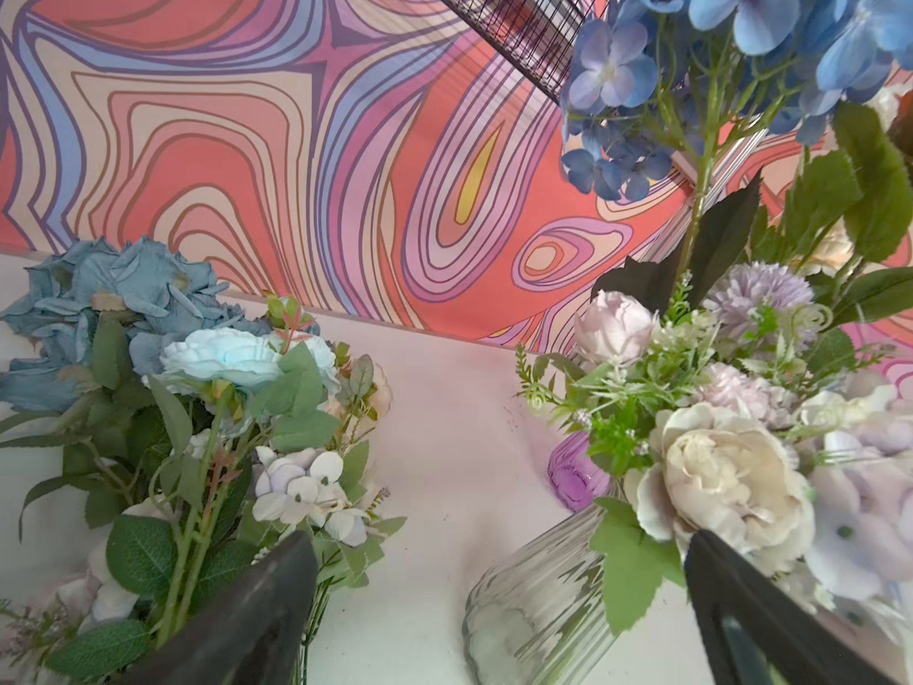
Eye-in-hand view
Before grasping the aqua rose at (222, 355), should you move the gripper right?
Nope
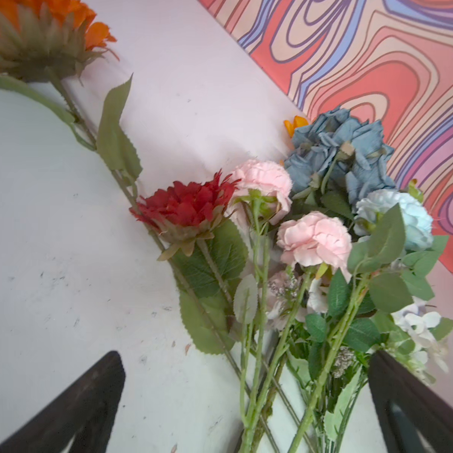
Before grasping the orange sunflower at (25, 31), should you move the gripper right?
Nope
